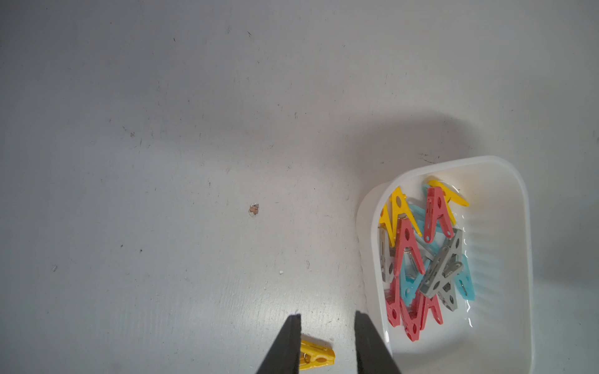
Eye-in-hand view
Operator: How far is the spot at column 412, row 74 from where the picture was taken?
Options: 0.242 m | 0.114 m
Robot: 0.242 m
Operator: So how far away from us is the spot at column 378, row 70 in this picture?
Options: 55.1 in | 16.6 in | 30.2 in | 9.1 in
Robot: 9.1 in
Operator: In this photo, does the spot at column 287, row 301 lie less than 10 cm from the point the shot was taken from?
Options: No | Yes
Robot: No
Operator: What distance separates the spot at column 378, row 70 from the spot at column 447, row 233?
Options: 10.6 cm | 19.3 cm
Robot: 19.3 cm
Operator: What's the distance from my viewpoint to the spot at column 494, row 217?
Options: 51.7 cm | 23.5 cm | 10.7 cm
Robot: 23.5 cm
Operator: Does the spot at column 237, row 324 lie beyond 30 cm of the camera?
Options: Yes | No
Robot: No
